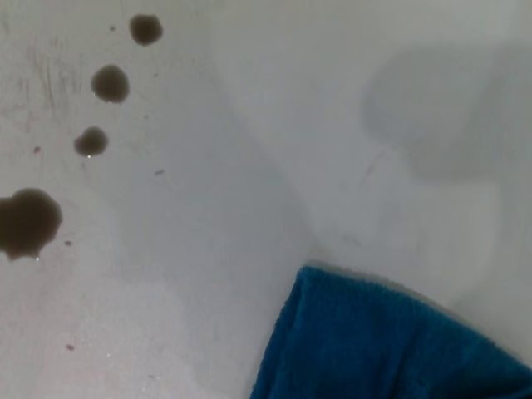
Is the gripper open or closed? Can't tell; no gripper is visible.
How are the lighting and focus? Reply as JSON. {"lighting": "dim, with soft shadows", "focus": "slightly soft"}
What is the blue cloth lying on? The blue cloth is lying on a white surface.
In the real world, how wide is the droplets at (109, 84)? 1.5 cm
